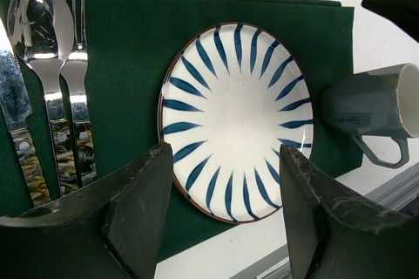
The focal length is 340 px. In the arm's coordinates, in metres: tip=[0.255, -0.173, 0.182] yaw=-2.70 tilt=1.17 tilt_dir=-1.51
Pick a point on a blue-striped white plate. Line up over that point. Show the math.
Blue-striped white plate: at (236, 120)
Spot straight below the gripper: (101, 154)
Error right in the image ≈ 0.135 m
Error up in the image ≈ 0.037 m
Image right, in the arm's axes = (cos(yaw), sin(yaw)) = (cos(-2.70), sin(-2.70)) = (-0.904, -0.427)
Image up, in the arm's axes = (-sin(yaw), cos(yaw)) = (0.427, -0.904)
Move = error right × image right + error up × image up = 0.135 × (-0.904, -0.427) + 0.037 × (0.427, -0.904) = (-0.106, -0.091) m
Goal = tip + move = (0.255, -0.173) + (-0.106, -0.091) = (0.149, -0.264) m
Distance to move = √((-0.106)² + (-0.091)²) = 0.140 m
Lined up before the move (within 0.02 m)? 0.140 ≥ 0.02, so no
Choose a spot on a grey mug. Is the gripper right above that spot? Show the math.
Grey mug: at (374, 111)
Spot straight below the gripper: (101, 154)
Error right in the image ≈ 0.268 m
Error up in the image ≈ 0.049 m
Image right, in the arm's axes = (cos(yaw), sin(yaw)) = (cos(-2.70), sin(-2.70)) = (-0.904, -0.427)
Image up, in the arm's axes = (-sin(yaw), cos(yaw)) = (0.427, -0.904)
Move = error right × image right + error up × image up = 0.268 × (-0.904, -0.427) + 0.049 × (0.427, -0.904) = (-0.221, -0.159) m
Goal = tip + move = (0.255, -0.173) + (-0.221, -0.159) = (0.034, -0.332) m
Distance to move = √((-0.221)² + (-0.159)²) = 0.272 m
Lined up (within 0.02 m)? 0.272 ≥ 0.02, so no
